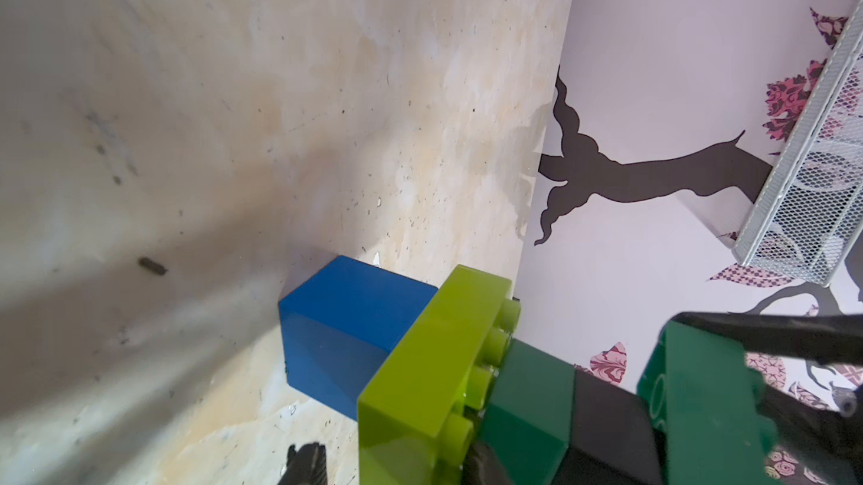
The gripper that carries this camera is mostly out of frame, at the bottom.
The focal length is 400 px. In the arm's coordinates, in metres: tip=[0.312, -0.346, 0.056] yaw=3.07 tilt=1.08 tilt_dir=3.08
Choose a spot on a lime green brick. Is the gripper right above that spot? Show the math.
Lime green brick: pixel (432, 379)
Spot straight below the gripper: (388, 467)
Gap right in the image ≈ 0.011 m
Gap up in the image ≈ 0.020 m
Image right, in the arm's axes = (cos(yaw), sin(yaw)) = (cos(3.07), sin(3.07)) = (-0.997, 0.072)
Image up, in the arm's axes = (-sin(yaw), cos(yaw)) = (-0.072, -0.997)
Move = gap right · image right + gap up · image up = 0.011 · (-0.997, 0.072) + 0.020 · (-0.072, -0.997) = (-0.012, -0.019) m
New position = tip + move = (0.312, -0.346) + (-0.012, -0.019) = (0.300, -0.365) m
Length of the move = √((-0.012)² + (-0.019)²) = 0.022 m
Lined up (within 0.02 m)? 0.022 ≥ 0.02, so no
